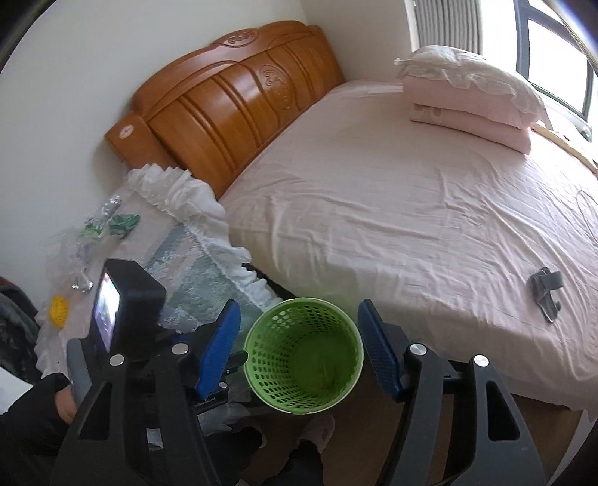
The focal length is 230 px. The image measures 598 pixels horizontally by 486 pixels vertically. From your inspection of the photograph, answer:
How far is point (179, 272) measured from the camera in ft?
1.188

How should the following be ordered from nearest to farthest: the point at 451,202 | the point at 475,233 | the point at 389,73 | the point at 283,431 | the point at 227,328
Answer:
the point at 227,328 → the point at 475,233 → the point at 451,202 → the point at 283,431 → the point at 389,73

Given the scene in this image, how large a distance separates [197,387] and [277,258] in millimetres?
591

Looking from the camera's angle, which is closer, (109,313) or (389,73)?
(109,313)

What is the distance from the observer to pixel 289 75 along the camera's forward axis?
0.963 metres

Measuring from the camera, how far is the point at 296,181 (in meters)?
0.797

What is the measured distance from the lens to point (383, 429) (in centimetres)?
65.2

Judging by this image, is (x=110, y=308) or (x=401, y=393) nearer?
(x=401, y=393)

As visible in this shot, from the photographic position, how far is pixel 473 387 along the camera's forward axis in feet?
0.171

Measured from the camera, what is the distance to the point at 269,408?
807mm

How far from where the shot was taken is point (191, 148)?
71.6cm

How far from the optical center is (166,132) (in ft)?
2.100

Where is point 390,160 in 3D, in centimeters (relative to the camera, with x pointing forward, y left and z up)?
(75.0, -33.4, 31.3)

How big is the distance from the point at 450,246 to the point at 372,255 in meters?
0.218

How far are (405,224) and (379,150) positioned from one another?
1.227 feet

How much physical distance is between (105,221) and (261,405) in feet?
2.833

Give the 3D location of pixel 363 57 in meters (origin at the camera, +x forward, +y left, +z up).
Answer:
(1.129, -0.446, 1.291)

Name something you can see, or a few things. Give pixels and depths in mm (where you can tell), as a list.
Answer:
- pillow (471, 94)
- yellow ball (59, 310)
- wooden headboard (232, 97): 782 mm
- bed (392, 209): 624 mm
- lace-covered nightstand (168, 239)
